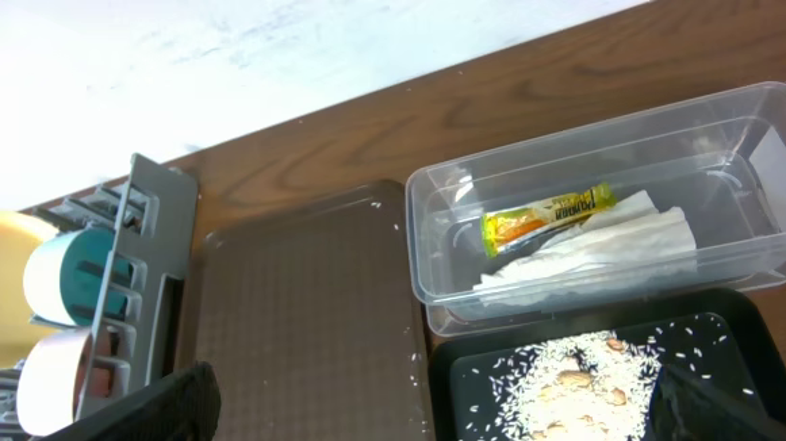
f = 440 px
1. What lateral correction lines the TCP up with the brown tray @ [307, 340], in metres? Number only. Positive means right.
-0.135
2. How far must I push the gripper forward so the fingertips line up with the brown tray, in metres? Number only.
0.319
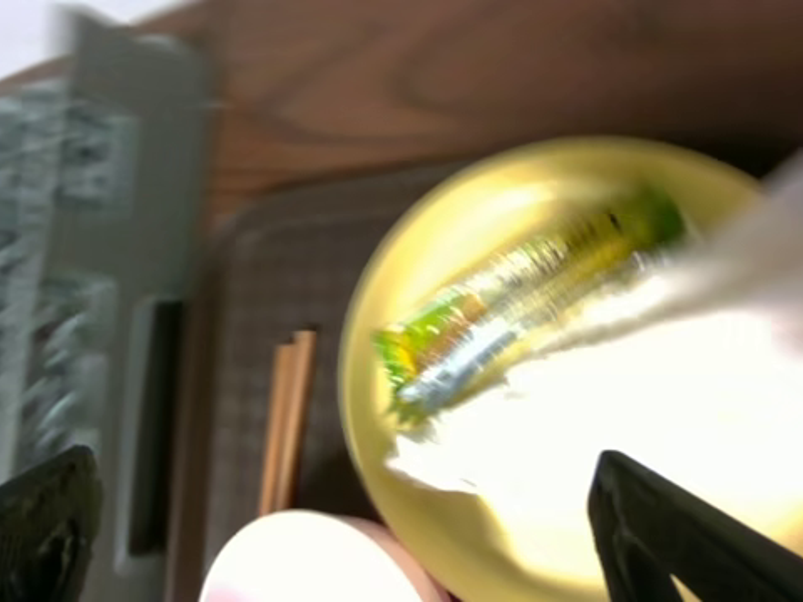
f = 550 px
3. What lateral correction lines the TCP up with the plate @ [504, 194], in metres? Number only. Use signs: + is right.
0.069
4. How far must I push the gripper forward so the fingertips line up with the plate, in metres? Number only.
0.156
